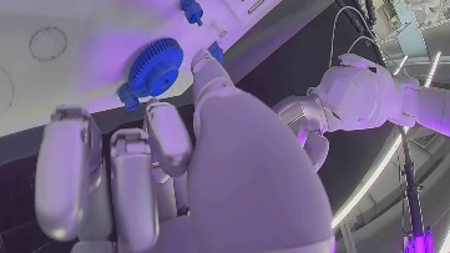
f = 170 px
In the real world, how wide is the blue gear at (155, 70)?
For the blue gear at (155, 70), the width is 56 millimeters.
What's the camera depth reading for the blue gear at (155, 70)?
The distance from the camera to the blue gear at (155, 70) is 148 millimeters.
